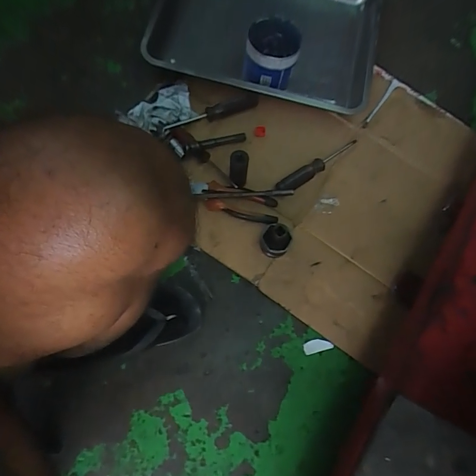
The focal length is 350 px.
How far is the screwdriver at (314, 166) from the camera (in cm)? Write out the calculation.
Edge pixels: (278, 190), (356, 140)
True size parallel to the image plane: about 17.2 cm
Size in pixels = sqrt((356 - 278)^2 + (190 - 140)^2) = 93 px
Depth = focal length * true size / size in pixels = 350 * 17.2 / 93 = 64.7 cm
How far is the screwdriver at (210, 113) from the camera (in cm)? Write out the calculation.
Edge pixels: (163, 129), (258, 98)
True size parallel to the image plane: about 19.2 cm
Size in pixels = sqrt((258 - 163)^2 + (129 - 98)^2) = 100 px
Depth = focal length * true size / size in pixels = 350 * 19.2 / 100 = 67.2 cm
